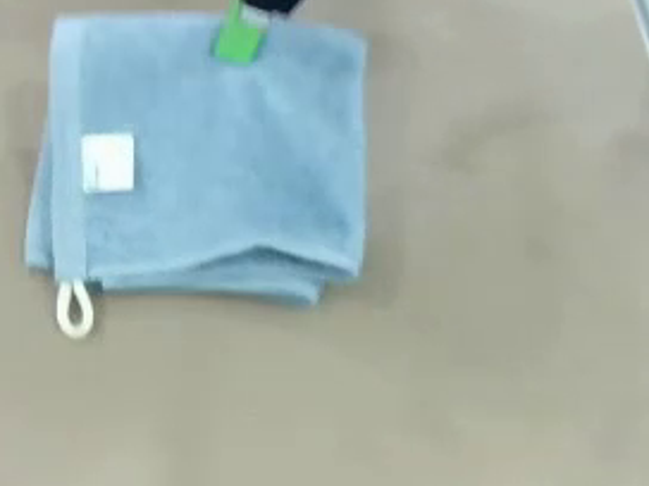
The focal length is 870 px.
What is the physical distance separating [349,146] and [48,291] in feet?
0.635

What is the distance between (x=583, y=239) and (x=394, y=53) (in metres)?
0.195

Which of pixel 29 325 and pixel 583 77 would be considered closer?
pixel 29 325

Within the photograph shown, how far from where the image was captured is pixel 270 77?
0.501 meters

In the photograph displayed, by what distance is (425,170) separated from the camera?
58.2 cm

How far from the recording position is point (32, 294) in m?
0.475

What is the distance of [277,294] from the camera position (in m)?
0.498

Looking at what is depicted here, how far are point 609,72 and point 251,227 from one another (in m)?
0.366

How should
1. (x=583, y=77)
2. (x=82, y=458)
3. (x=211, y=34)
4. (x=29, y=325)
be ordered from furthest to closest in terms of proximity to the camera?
(x=583, y=77) → (x=211, y=34) → (x=29, y=325) → (x=82, y=458)

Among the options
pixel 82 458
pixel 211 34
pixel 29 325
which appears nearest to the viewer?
pixel 82 458

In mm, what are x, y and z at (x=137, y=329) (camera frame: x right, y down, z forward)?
(-105, 49, 477)

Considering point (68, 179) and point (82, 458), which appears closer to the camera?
point (82, 458)

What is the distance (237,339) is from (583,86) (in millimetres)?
361

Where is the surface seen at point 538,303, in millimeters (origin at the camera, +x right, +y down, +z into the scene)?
(137, 36, 540)

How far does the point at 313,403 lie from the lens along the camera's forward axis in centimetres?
47.2

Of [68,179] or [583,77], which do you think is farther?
[583,77]

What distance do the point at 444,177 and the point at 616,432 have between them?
0.660 feet

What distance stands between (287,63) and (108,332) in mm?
189

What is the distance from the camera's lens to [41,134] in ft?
1.777

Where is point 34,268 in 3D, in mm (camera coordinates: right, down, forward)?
(-168, 13, 485)

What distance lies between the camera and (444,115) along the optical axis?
61.4cm

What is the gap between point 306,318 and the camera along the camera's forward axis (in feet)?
1.645

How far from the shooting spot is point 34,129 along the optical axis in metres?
0.542
